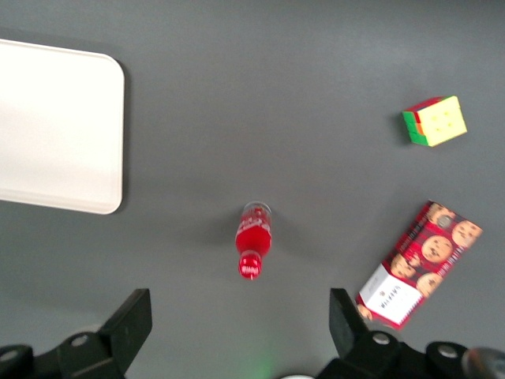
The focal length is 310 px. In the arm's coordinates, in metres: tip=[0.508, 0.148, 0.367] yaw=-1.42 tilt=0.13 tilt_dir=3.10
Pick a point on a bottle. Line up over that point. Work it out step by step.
Bottle: at (253, 238)
Where the gripper would land: (256, 165)
Gap right in the picture ~ -0.002 m
Gap up in the picture ~ -0.082 m
Picture right, in the arm's axes = (cos(yaw), sin(yaw)) = (cos(-1.42), sin(-1.42)) = (0.150, -0.989)
Picture up, in the arm's axes = (-sin(yaw), cos(yaw)) = (0.989, 0.150)
Move = gap right * picture right + gap up * picture up = -0.002 * (0.150, -0.989) + (-0.082) * (0.989, 0.150) = (-0.081, -0.010) m
Target = tip + move = (0.508, 0.148) + (-0.081, -0.010) = (0.427, 0.138) m
Length of the move = sqrt((-0.081)**2 + (-0.010)**2) = 0.082 m
Lined up to begin with (within 0.02 m)? 0.082 >= 0.02, so no
